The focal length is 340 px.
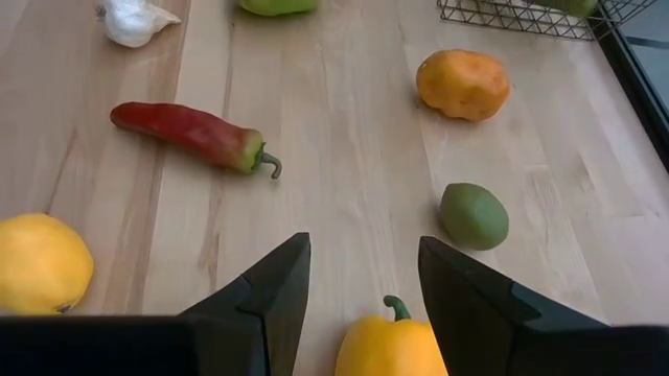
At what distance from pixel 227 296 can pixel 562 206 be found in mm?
367

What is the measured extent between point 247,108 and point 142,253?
151mm

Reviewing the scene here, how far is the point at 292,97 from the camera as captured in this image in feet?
1.072

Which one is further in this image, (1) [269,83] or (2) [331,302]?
(1) [269,83]

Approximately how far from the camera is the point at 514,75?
407mm

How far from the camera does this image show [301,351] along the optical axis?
23.6 cm

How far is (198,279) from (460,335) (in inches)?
8.26

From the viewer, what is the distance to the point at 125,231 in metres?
0.245

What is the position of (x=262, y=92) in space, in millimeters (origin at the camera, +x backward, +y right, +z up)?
(-322, -71, 93)

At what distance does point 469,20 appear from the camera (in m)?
0.435

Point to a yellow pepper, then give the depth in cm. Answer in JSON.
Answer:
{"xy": [390, 346], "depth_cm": 18.6}

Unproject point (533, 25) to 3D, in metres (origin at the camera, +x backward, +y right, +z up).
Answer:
(-0.459, 0.267, 0.225)

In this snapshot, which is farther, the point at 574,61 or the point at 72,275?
the point at 574,61

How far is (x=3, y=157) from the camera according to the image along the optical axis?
0.250 metres

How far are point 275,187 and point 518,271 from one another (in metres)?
0.224

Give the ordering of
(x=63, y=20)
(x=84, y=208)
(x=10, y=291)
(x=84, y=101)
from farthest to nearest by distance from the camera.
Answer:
(x=63, y=20), (x=84, y=101), (x=84, y=208), (x=10, y=291)

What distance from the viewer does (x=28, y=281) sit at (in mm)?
183

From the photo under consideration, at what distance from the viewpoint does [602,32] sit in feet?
1.536
